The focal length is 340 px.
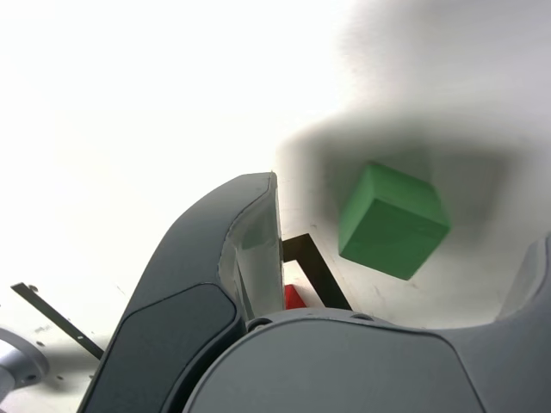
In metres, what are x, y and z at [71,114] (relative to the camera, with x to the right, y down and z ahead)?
(-0.120, -0.055, 0.199)

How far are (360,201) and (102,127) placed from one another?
156mm

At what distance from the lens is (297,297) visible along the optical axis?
252 millimetres

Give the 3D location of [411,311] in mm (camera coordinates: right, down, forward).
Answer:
(102, 77, 245)

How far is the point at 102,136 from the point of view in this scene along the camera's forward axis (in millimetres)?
204

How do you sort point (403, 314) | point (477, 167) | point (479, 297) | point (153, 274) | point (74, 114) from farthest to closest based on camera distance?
1. point (403, 314)
2. point (479, 297)
3. point (74, 114)
4. point (477, 167)
5. point (153, 274)

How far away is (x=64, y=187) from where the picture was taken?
9.15 inches

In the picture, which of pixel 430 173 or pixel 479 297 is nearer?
pixel 430 173

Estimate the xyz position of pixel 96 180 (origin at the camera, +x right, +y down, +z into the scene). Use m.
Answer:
(-0.118, -0.018, 0.224)

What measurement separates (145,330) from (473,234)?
0.198 metres

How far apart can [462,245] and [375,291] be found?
2.60 inches

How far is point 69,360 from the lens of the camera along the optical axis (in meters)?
0.375

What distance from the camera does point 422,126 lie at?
17.1 cm

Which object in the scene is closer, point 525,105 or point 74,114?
point 525,105

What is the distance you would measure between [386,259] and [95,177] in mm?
189

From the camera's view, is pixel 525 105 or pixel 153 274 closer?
pixel 153 274

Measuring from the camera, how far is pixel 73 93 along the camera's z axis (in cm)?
19.1

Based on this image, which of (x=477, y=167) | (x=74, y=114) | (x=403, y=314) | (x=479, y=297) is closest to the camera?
(x=477, y=167)

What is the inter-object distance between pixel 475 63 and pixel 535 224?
0.103 meters

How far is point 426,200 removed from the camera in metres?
0.170

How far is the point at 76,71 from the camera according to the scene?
18.4cm

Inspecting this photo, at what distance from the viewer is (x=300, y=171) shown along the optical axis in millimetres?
196

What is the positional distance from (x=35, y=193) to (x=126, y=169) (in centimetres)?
8.2
